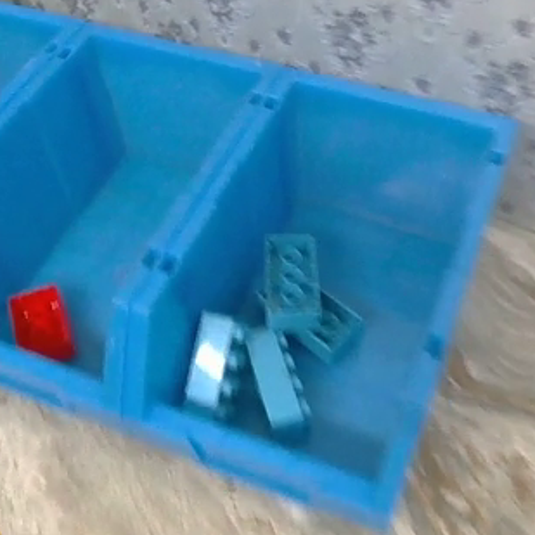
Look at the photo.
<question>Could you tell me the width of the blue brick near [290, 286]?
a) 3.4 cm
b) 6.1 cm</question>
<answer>a</answer>
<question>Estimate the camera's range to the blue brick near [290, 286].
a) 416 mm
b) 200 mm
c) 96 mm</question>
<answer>a</answer>
